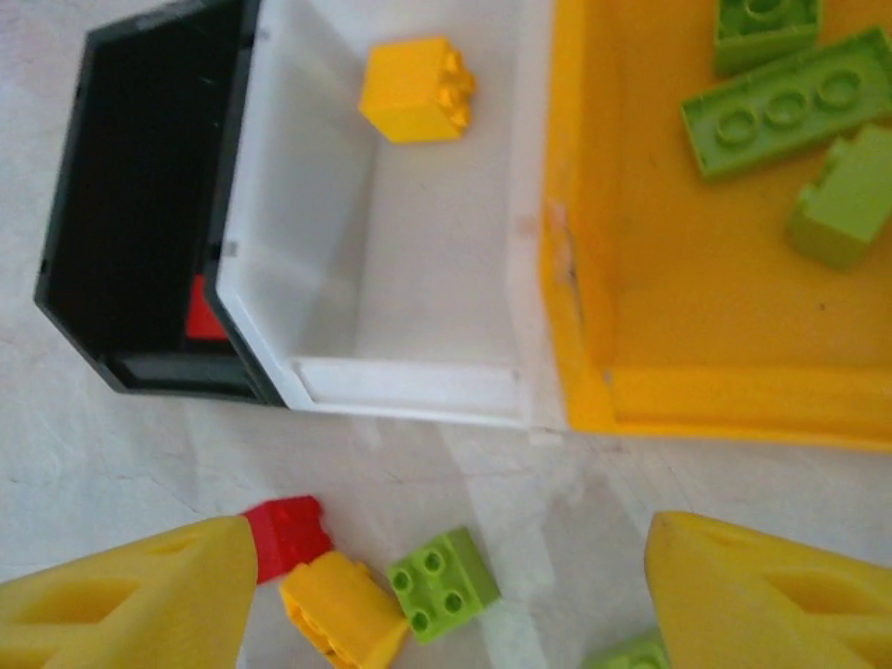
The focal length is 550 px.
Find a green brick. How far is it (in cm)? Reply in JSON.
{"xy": [443, 584], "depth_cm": 20.7}
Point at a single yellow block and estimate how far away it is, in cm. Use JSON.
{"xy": [416, 91], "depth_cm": 23.6}
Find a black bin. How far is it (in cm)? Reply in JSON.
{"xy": [131, 197], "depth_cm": 28.7}
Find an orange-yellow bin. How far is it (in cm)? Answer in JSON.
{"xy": [657, 250], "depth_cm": 20.6}
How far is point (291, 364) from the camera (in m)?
0.220
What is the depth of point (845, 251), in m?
0.167
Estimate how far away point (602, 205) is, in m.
0.180
